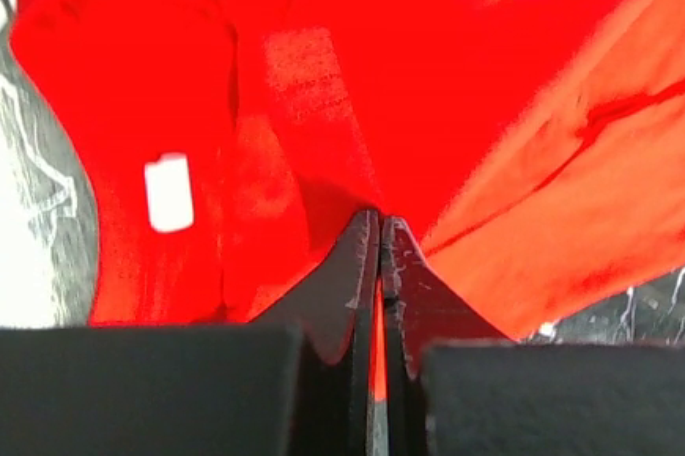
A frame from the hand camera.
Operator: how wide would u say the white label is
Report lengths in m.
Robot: about 0.015 m
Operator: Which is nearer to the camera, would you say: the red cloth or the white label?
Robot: the white label
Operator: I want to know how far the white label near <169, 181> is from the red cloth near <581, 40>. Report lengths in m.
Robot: about 0.201 m
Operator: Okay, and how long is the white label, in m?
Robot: about 0.029 m
